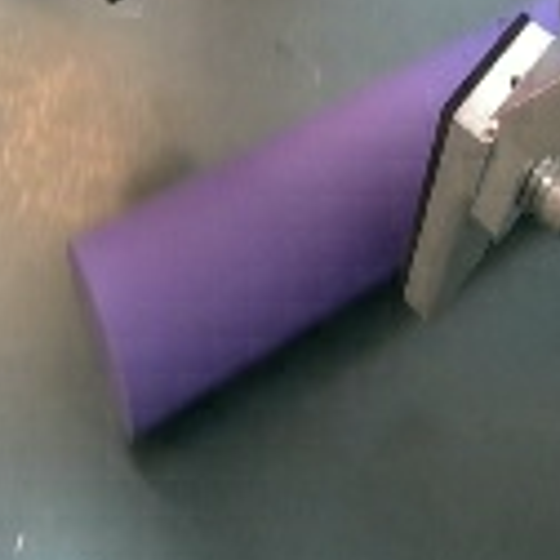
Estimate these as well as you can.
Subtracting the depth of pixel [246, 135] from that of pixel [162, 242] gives -5.6 cm.
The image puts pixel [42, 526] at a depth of 13.9 cm.
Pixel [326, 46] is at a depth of 20.4 cm.
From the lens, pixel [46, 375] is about 15.2 cm away.
